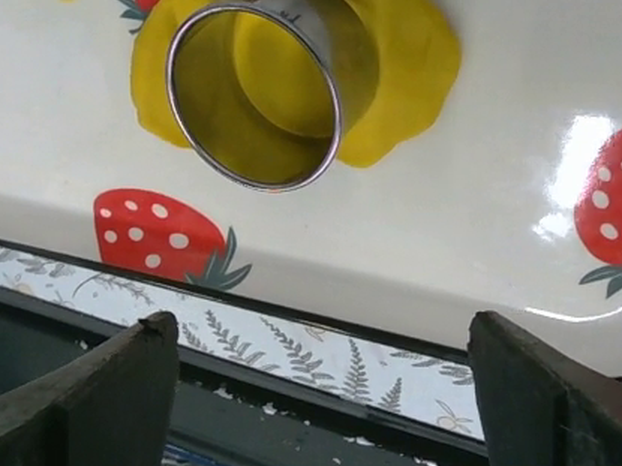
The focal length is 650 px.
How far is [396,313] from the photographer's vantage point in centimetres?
26.7

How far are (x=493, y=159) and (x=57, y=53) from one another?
0.585ft

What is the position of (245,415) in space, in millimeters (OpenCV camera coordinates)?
(-35, 96, 339)

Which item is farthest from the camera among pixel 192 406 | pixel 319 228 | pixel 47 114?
pixel 192 406

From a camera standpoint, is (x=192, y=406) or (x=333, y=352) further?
(x=192, y=406)

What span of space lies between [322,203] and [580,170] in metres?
0.095

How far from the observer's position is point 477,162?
0.222m

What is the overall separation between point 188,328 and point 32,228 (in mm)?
92

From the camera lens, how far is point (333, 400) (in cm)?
31.1

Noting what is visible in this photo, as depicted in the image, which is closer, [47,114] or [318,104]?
[318,104]

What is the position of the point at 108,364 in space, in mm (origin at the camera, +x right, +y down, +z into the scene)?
(-33, 22, 106)

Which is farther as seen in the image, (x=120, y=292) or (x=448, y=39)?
(x=120, y=292)

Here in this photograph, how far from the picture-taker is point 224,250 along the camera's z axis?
285mm

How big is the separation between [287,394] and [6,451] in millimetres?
257

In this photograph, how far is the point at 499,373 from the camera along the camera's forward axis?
122mm

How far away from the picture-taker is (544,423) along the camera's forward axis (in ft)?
0.315

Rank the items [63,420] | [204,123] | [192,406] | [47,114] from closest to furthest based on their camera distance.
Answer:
[63,420] → [204,123] → [47,114] → [192,406]

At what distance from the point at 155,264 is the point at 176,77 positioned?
12.2 cm

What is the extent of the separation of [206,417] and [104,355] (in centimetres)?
25.5

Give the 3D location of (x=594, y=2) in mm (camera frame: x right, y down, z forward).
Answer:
(82, -67, 185)

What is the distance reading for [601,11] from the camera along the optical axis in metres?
0.186

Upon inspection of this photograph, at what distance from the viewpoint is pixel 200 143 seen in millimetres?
211

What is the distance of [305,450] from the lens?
33.5 centimetres
